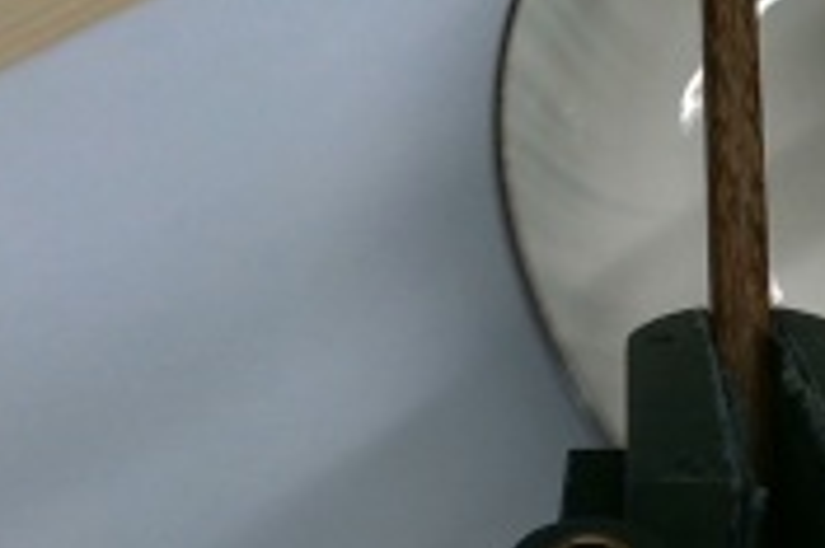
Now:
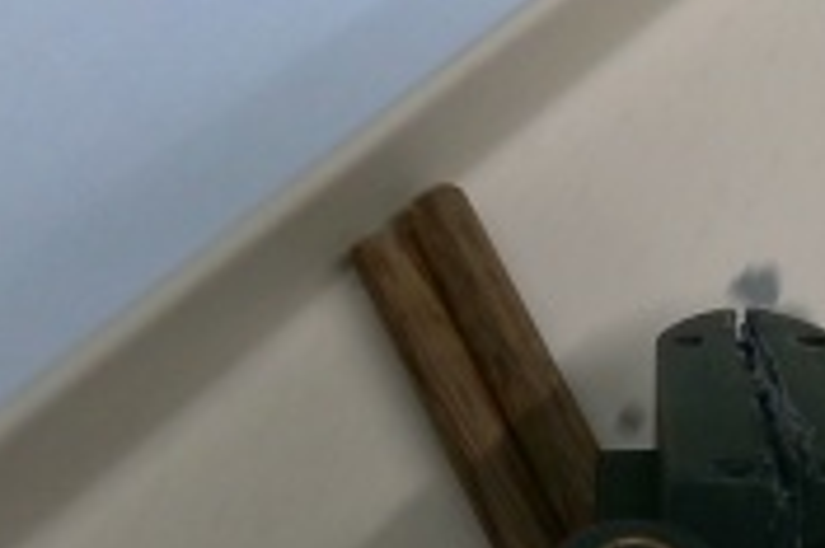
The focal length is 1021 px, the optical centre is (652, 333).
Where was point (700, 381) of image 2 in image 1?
on the gripper
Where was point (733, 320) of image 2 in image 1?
moved
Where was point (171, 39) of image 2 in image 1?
out of view
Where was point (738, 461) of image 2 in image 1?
on the gripper
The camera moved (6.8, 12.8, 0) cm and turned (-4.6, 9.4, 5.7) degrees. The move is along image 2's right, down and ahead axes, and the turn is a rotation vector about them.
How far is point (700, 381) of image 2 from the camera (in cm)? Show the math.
Match in image 1: it moves with the camera, so can't triangulate
Depth by eye: about 9.0 cm
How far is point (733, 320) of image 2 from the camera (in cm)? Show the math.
Match in image 1: it moved, so can't triangulate
Depth by eye: about 11.1 cm
